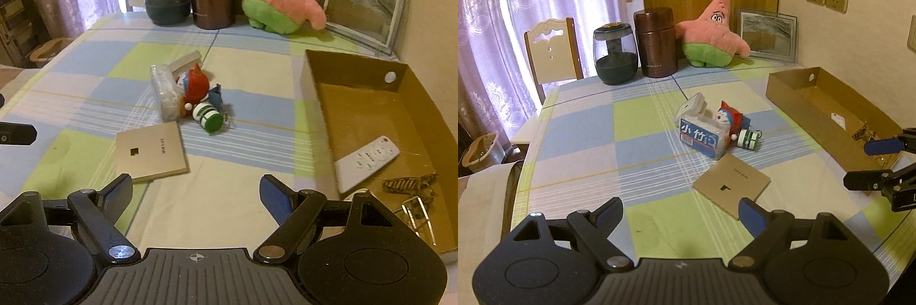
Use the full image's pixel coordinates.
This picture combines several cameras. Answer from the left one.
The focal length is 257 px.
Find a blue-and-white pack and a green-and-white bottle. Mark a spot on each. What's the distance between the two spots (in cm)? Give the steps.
Blue-and-white pack: pixel (166, 93), depth ≈ 34.5 cm
Green-and-white bottle: pixel (207, 117), depth ≈ 33.6 cm
Difference in the image plane ≈ 6.4 cm
Depth difference = 34.5 − 33.6 = 0.9 cm
Straight-line distance = √(difference in the image plane² + depth difference²) = √(6.4² + 0.9²) = 6.5 cm
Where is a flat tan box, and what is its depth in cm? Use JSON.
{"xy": [153, 154], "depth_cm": 31.9}
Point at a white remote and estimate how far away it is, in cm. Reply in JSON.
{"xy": [367, 157], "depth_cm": 26.6}
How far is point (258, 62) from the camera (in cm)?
48.0
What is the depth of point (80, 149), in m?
0.342
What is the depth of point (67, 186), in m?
0.296
